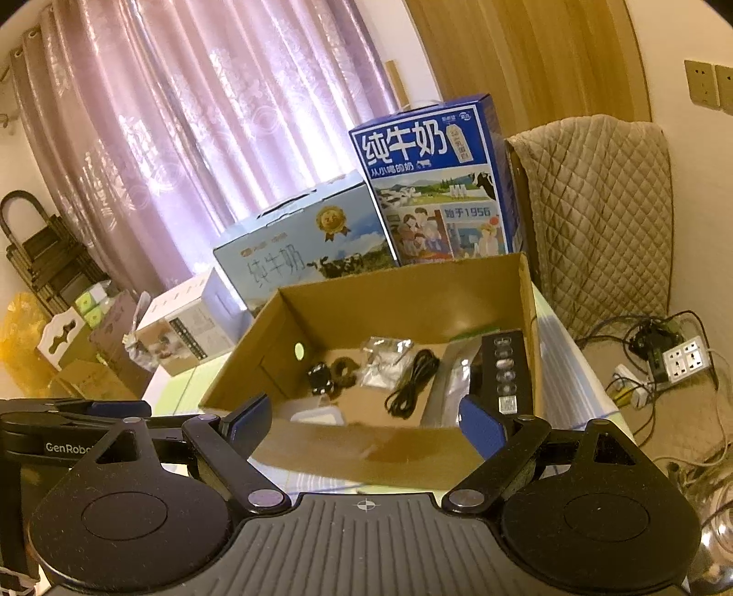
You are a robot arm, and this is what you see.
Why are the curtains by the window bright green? The curtains aren't bright green; they are a pinkish-purple colour.
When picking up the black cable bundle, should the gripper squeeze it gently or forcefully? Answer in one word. Gently
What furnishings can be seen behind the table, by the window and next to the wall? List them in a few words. Curtains and a chair with a quilted cover
The point at (486,284) or the surface at (118,156), which one's closer? Answer in JSON. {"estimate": "point at (486,284)"}
From where this photo was taken, how far away is the surface at (316,26) (inches)? Answer in JSON. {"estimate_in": 38.1}
